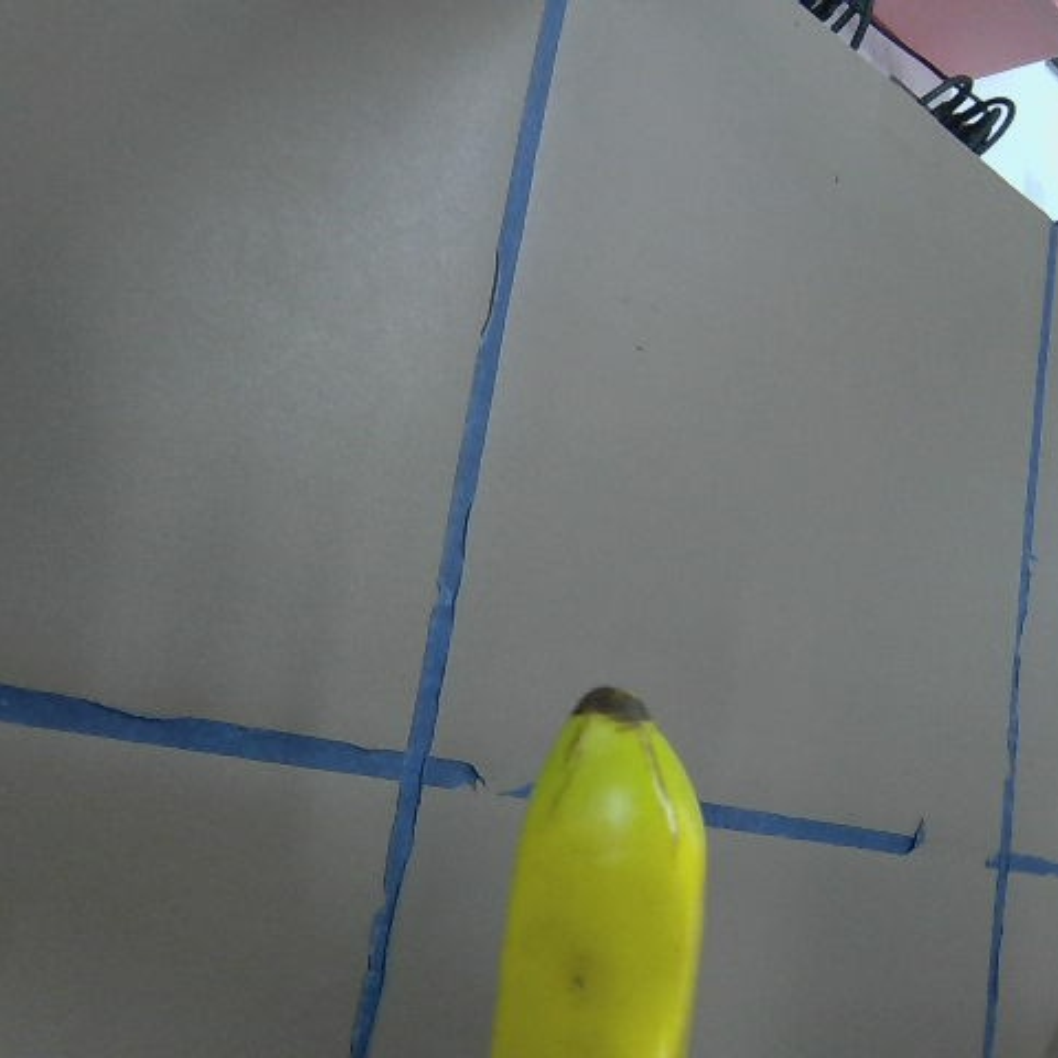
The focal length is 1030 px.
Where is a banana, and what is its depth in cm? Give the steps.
Location: (602, 946)
Edges: (516, 869), (703, 887)
Apparent size = sqrt((703 - 516)^2 + (887 - 869)^2) = 188 px
Physical size: about 3.1 cm
Depth = focal length * physical size / apparent size = 1030 * 3.1 / 188 = 17.0 cm
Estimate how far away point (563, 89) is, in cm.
41.6
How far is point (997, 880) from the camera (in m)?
0.570
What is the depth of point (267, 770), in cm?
32.6
